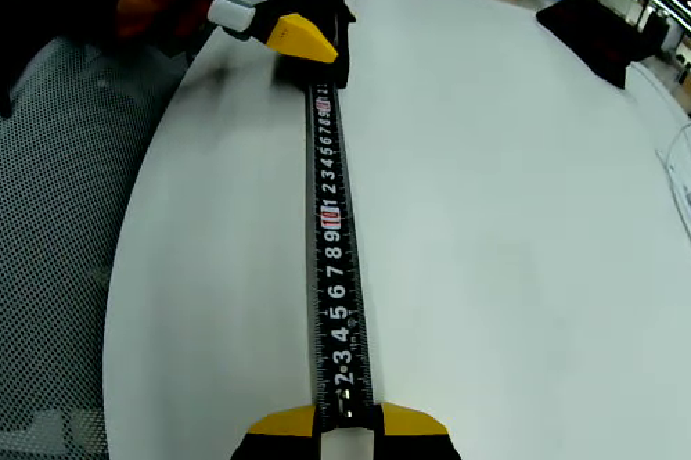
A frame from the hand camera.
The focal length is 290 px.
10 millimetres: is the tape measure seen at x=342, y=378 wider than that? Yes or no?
Yes
